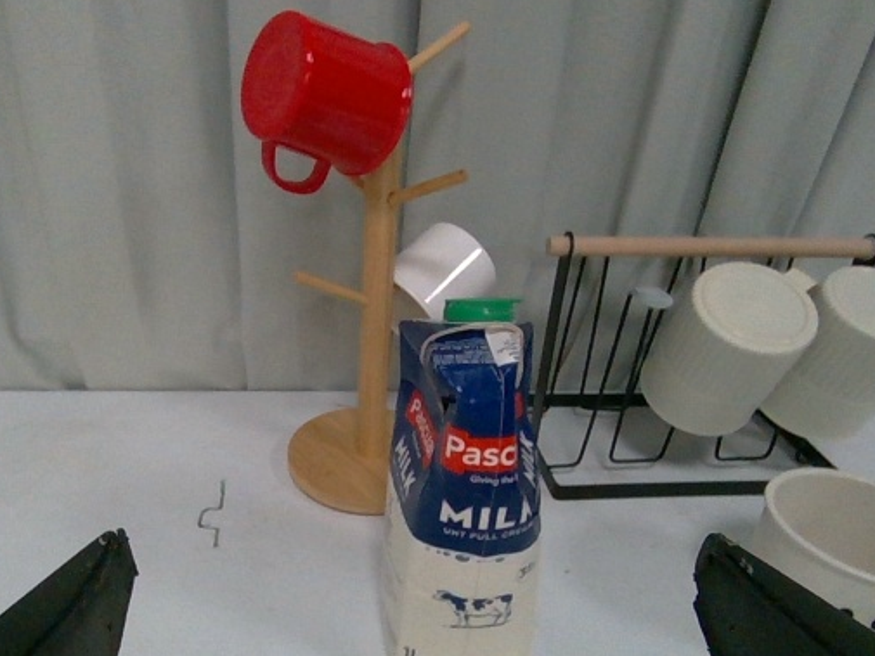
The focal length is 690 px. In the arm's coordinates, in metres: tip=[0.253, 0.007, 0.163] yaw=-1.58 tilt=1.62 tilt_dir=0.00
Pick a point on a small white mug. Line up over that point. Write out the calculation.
Small white mug: pixel (444, 265)
Spot straight below the gripper: below the picture
Error right in the picture: about 0.066 m
Error up in the picture: about 0.379 m
Picture right, in the arm's axes = (cos(yaw), sin(yaw)) = (cos(-1.58), sin(-1.58)) = (-0.009, -1.000)
Picture up, in the arm's axes = (-sin(yaw), cos(yaw)) = (1.000, -0.009)
Move = error right * picture right + error up * picture up = 0.066 * (-0.009, -1.000) + 0.379 * (1.000, -0.009) = (0.378, -0.069) m
Target = tip + move = (0.253, 0.007) + (0.378, -0.069) = (0.631, -0.062) m
Length of the move = sqrt(0.378^2 + (-0.069)^2) = 0.384 m
Lined up to begin with (within 0.02 m)? 0.384 >= 0.02, so no
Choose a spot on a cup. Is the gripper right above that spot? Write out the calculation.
Cup: pixel (732, 334)
Spot straight below the gripper: below the picture
Error right in the picture: about 0.232 m
Error up in the picture: about 0.304 m
Picture right, in the arm's axes = (cos(yaw), sin(yaw)) = (cos(-1.58), sin(-1.58)) = (-0.009, -1.000)
Picture up, in the arm's axes = (-sin(yaw), cos(yaw)) = (1.000, -0.009)
Move = error right * picture right + error up * picture up = 0.232 * (-0.009, -1.000) + 0.304 * (1.000, -0.009) = (0.302, -0.235) m
Target = tip + move = (0.253, 0.007) + (0.302, -0.235) = (0.555, -0.228) m
Length of the move = sqrt(0.302^2 + (-0.235)^2) = 0.383 m
Lined up (within 0.02 m)? 0.383 >= 0.02, so no
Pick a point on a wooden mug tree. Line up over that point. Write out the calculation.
Wooden mug tree: pixel (340, 450)
Spot straight below the gripper: below the picture
Error right in the picture: about 0.001 m
Error up in the picture: about 0.371 m
Picture right, in the arm's axes = (cos(yaw), sin(yaw)) = (cos(-1.58), sin(-1.58)) = (-0.009, -1.000)
Picture up, in the arm's axes = (-sin(yaw), cos(yaw)) = (1.000, -0.009)
Move = error right * picture right + error up * picture up = 0.001 * (-0.009, -1.000) + 0.371 * (1.000, -0.009) = (0.371, -0.004) m
Target = tip + move = (0.253, 0.007) + (0.371, -0.004) = (0.624, 0.003) m
Length of the move = sqrt(0.371^2 + (-0.004)^2) = 0.371 m
Lined up to begin with (within 0.02 m)? 0.371 >= 0.02, so no
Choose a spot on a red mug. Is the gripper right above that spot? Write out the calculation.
Red mug: pixel (324, 92)
Spot straight below the gripper: below the picture
Error right in the picture: about -0.017 m
Error up in the picture: about 0.294 m
Picture right, in the arm's axes = (cos(yaw), sin(yaw)) = (cos(-1.58), sin(-1.58)) = (-0.009, -1.000)
Picture up, in the arm's axes = (-sin(yaw), cos(yaw)) = (1.000, -0.009)
Move = error right * picture right + error up * picture up = -0.017 * (-0.009, -1.000) + 0.294 * (1.000, -0.009) = (0.294, 0.014) m
Target = tip + move = (0.253, 0.007) + (0.294, 0.014) = (0.547, 0.021) m
Length of the move = sqrt(0.294^2 + 0.014^2) = 0.294 m
Lined up (within 0.02 m)? 0.294 >= 0.02, so no
